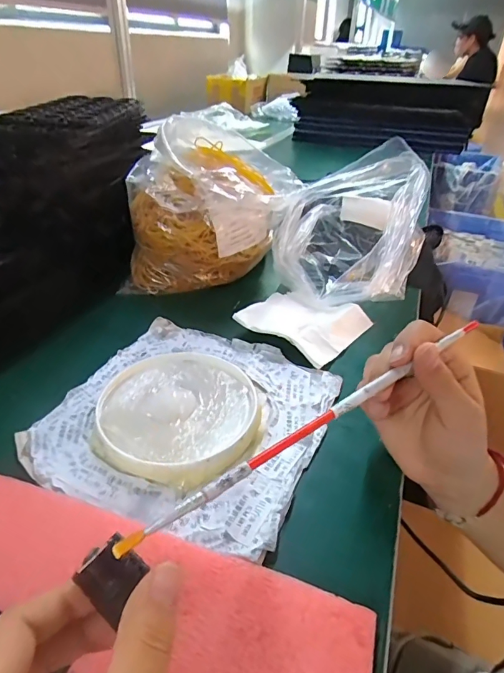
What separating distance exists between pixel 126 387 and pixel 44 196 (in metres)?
0.223

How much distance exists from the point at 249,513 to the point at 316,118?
1.226 meters

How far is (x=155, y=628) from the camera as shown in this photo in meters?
0.146

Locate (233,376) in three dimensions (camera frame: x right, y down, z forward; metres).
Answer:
(-0.016, 0.034, 0.356)

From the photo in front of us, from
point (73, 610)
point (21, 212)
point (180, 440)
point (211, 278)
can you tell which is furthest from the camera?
point (211, 278)

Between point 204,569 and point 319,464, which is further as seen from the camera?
point 319,464

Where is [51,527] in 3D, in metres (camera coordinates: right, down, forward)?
(-0.118, 0.112, 0.246)

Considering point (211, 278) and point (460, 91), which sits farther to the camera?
point (460, 91)

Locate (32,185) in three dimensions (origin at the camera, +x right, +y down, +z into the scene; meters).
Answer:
(-0.214, -0.148, 0.407)

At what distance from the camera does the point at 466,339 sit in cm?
122.3

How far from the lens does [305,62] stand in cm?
238.0

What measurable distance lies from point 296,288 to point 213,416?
21.5 centimetres

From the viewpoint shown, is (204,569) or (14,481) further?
(14,481)

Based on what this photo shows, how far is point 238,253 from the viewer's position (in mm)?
475

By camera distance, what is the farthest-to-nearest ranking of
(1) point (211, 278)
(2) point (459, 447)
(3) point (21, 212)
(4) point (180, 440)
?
(1) point (211, 278) → (3) point (21, 212) → (4) point (180, 440) → (2) point (459, 447)

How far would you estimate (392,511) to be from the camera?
0.273 metres

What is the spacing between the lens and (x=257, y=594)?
0.714 ft

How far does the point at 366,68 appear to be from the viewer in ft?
5.656

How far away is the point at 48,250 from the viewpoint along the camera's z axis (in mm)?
423

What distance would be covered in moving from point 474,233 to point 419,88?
720mm

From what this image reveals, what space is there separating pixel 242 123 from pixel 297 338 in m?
1.292

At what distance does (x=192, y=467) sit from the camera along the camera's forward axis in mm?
276

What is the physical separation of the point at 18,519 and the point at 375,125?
1.257m
